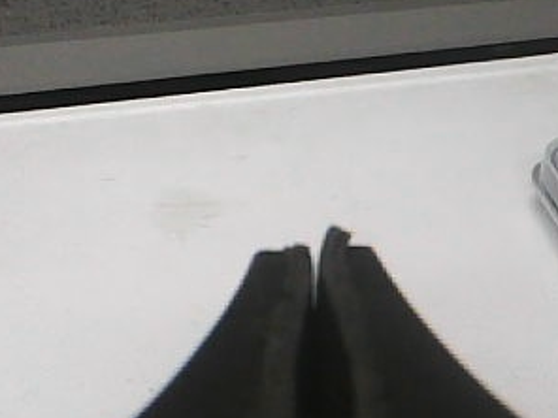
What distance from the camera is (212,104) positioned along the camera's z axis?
615 millimetres

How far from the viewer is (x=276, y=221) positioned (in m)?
0.518

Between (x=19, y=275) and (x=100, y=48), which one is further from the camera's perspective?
(x=100, y=48)

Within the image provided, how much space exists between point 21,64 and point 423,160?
0.879ft

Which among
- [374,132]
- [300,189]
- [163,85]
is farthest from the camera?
[163,85]

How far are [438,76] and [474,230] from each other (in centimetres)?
16.9

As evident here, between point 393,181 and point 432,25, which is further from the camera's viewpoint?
point 432,25

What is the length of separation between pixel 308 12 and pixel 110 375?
284 millimetres

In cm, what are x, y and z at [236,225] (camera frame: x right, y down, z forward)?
(-2.3, 0.9, 51.6)

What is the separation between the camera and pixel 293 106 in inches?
24.11

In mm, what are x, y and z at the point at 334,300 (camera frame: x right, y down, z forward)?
(6, 10, 108)

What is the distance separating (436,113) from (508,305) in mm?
178

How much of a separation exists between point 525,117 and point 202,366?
53.0cm

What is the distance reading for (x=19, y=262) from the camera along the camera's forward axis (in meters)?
0.499

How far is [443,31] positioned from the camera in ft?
2.091

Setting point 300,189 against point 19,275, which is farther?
point 300,189

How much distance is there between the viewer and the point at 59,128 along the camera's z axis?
1.970 ft

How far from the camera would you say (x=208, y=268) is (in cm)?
49.0

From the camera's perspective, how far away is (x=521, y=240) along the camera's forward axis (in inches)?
19.55

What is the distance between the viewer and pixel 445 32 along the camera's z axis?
63.9cm

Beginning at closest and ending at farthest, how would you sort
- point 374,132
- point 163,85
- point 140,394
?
point 140,394 → point 374,132 → point 163,85

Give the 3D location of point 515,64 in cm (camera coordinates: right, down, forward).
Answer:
(16.8, -10.2, 64.6)

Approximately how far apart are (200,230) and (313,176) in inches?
3.12
